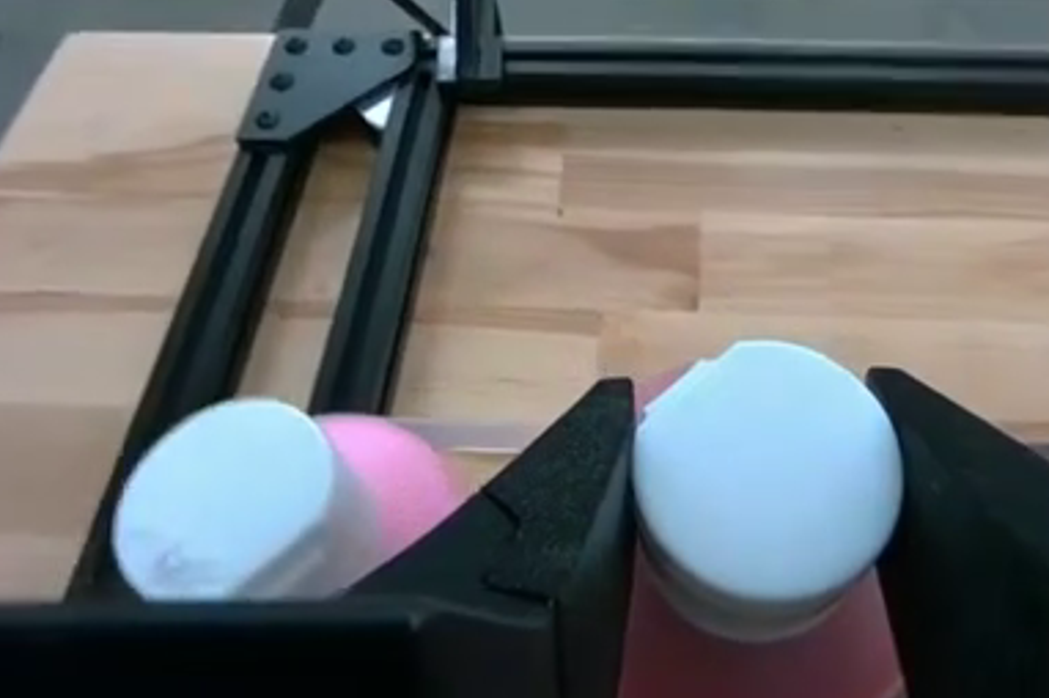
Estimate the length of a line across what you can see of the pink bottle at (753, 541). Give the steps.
Actual size ≈ 2.3 cm
Opposite edges: (643, 541), (885, 541)
Size in the image = 885 - 643 = 242 px
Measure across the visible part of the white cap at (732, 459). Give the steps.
Actual size ≈ 2.5 cm
Opposite edges: (667, 394), (854, 581)
Size in the image = √((854 - 667)² + (581 - 394)²) = 264 px
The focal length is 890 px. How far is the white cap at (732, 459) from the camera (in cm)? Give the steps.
Distance from the camera = focal length × actual size / size in the image = 890 × 2.5 / 264 = 8.4 cm
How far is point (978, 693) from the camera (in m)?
0.070
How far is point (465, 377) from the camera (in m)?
0.306
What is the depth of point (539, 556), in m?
0.064
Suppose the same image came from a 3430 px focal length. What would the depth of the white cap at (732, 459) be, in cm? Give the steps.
Distance from the camera = focal length × actual size / size in the image = 3430 × 2.5 / 264 = 32.5 cm
